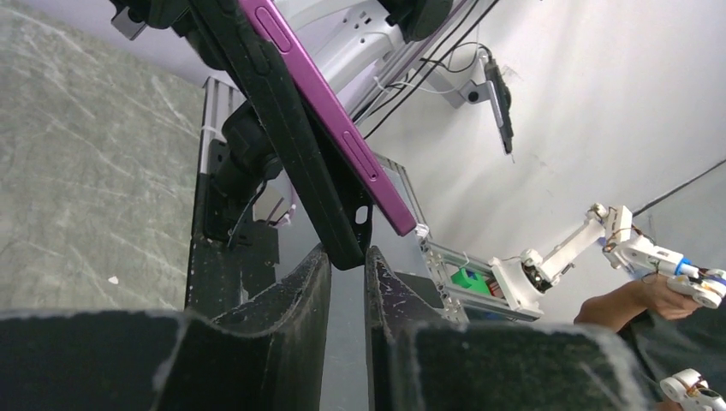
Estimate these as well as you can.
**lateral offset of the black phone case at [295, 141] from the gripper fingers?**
left by 1.6 cm

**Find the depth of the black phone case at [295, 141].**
12.3 cm

